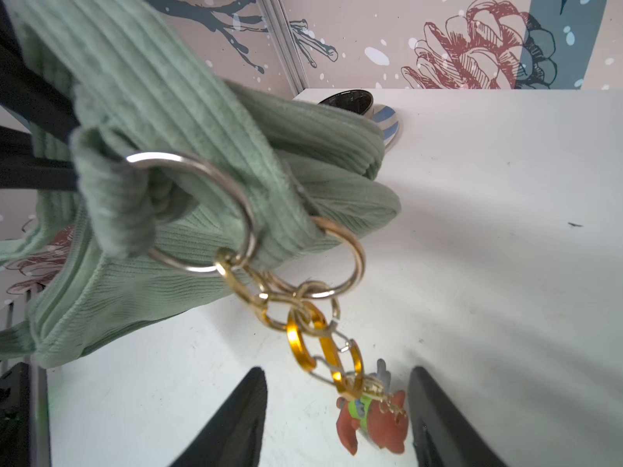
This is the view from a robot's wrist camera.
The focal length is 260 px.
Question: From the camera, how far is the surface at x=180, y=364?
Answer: roughly 0.295 m

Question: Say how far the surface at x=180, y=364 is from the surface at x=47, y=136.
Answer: roughly 0.262 m

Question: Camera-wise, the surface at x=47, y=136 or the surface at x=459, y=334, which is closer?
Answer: the surface at x=47, y=136

